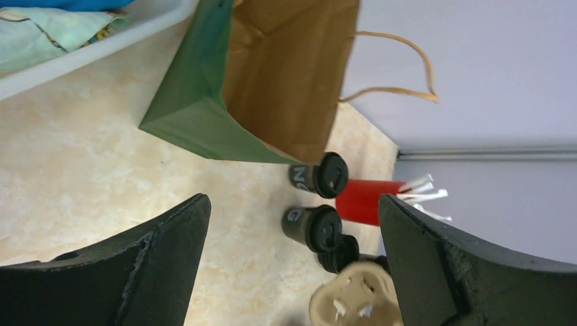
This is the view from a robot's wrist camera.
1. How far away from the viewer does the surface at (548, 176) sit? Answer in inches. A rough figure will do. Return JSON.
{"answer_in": 27}
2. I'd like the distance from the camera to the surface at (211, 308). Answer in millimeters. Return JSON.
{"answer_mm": 493}
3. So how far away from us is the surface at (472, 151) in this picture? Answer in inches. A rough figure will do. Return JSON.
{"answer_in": 32}
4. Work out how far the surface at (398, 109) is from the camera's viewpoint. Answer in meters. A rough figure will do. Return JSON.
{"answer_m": 0.72}
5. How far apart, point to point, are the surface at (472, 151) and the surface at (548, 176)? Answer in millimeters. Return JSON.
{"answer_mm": 174}
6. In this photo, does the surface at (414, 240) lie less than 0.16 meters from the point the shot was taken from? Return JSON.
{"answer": true}
